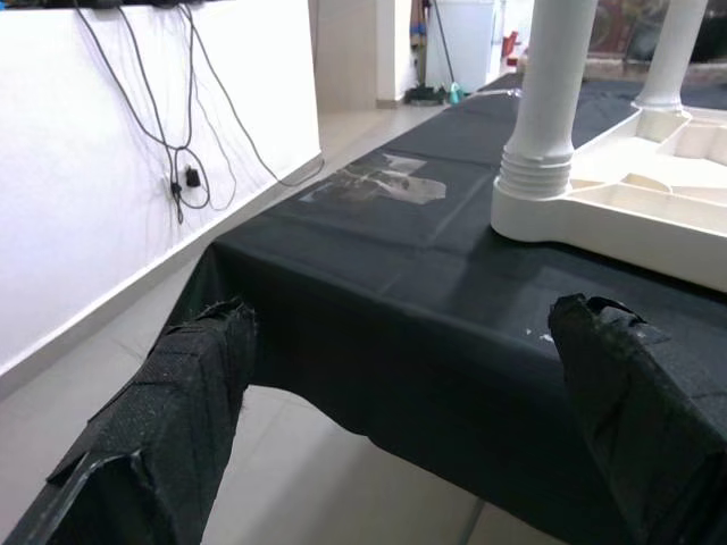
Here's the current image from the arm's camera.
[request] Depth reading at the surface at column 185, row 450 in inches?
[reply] 2.7 inches
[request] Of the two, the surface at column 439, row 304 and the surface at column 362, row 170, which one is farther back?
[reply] The surface at column 362, row 170
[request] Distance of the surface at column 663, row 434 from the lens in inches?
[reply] 2.6 inches
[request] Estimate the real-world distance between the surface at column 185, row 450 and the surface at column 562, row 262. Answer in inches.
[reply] 11.2 inches
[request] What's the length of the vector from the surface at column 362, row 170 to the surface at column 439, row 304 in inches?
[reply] 9.1 inches
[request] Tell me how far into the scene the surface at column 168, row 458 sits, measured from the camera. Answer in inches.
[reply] 2.5 inches
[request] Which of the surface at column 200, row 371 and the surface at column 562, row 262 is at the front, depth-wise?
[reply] The surface at column 200, row 371
